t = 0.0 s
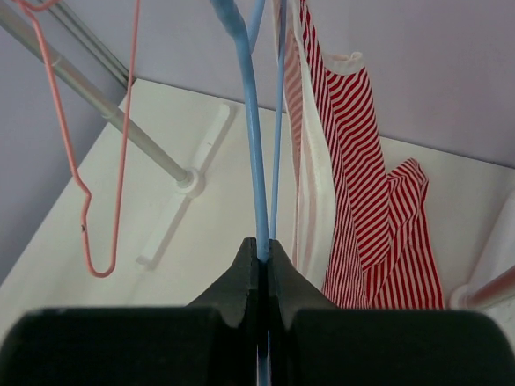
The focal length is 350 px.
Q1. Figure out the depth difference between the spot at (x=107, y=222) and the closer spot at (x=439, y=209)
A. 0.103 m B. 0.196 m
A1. B

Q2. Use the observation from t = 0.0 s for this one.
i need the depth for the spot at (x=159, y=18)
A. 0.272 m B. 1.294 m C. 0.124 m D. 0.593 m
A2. D

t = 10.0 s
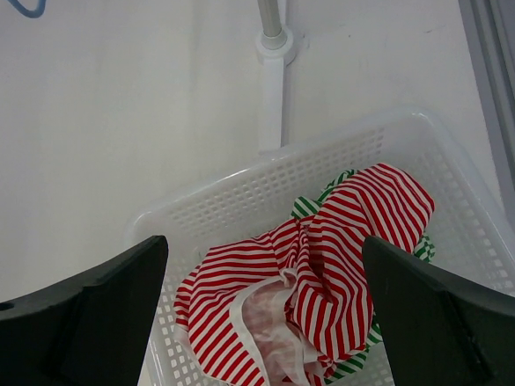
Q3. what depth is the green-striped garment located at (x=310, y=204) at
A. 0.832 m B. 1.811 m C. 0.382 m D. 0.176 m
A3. C

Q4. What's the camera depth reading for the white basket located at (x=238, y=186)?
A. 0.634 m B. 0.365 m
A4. B

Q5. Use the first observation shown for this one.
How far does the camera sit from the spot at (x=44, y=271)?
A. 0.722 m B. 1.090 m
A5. A

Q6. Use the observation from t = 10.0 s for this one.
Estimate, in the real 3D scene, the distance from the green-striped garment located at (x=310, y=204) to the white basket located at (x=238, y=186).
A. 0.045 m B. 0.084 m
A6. B

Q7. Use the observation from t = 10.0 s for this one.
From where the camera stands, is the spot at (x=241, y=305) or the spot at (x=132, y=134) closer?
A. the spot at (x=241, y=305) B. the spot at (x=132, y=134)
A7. A

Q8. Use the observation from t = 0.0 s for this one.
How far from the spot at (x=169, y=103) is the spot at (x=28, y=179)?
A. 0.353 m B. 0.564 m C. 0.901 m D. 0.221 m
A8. A

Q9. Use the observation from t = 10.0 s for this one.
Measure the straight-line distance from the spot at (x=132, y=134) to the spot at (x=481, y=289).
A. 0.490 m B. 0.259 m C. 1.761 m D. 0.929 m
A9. A

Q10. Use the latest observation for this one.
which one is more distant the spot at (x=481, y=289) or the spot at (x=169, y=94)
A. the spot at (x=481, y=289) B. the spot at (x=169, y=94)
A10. B

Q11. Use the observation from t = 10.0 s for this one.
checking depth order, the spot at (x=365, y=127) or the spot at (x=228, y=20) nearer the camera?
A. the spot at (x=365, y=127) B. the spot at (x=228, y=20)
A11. A

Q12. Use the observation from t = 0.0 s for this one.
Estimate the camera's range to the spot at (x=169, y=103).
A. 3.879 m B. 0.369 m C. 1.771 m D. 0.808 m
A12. D

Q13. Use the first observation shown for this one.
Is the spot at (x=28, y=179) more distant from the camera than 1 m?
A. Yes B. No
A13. B

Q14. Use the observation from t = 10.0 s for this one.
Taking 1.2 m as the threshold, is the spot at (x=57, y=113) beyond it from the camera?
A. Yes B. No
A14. B

